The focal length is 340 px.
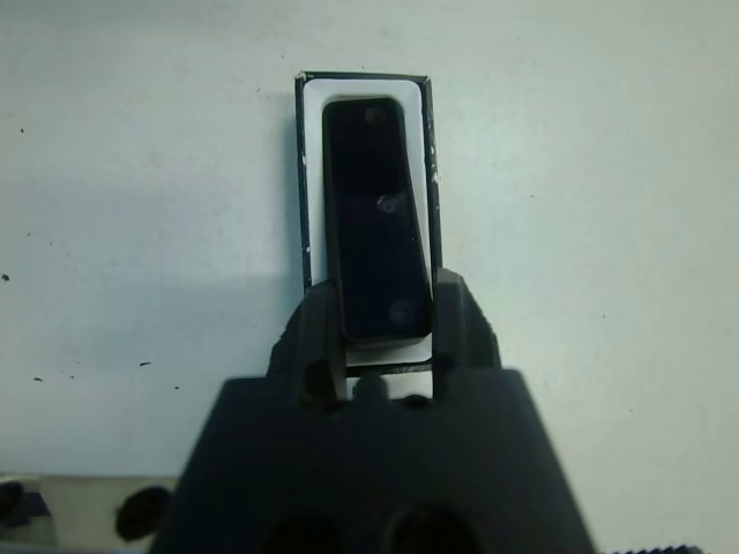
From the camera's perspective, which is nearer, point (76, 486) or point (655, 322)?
point (76, 486)

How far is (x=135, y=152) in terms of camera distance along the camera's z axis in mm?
132

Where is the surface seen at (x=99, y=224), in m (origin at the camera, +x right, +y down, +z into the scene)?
(-0.107, -0.027, 0.129)

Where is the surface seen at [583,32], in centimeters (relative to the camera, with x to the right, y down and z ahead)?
(10.1, -13.2, 16.8)

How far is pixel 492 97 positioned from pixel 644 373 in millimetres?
151

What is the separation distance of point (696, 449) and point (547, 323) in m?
0.10

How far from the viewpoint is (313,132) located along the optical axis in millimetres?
121

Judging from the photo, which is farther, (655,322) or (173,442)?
(655,322)

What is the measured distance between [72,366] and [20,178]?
74 mm

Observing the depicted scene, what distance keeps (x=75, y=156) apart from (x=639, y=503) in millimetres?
288

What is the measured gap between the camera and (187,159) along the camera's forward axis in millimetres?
135

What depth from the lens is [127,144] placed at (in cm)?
13.2

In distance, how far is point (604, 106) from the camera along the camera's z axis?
0.551ft

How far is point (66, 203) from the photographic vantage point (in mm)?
128

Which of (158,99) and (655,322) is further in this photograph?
(655,322)

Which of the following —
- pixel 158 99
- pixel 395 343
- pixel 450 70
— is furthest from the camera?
pixel 450 70

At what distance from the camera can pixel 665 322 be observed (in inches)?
6.62

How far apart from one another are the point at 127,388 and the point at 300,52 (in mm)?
152

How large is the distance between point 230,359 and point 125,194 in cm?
7.5

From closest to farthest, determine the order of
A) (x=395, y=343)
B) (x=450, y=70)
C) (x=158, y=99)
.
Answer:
(x=395, y=343)
(x=158, y=99)
(x=450, y=70)

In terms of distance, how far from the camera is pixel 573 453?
0.516ft

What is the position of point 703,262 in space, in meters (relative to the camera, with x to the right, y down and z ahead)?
(0.166, -0.017, 0.173)

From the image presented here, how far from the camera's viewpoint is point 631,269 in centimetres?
16.6
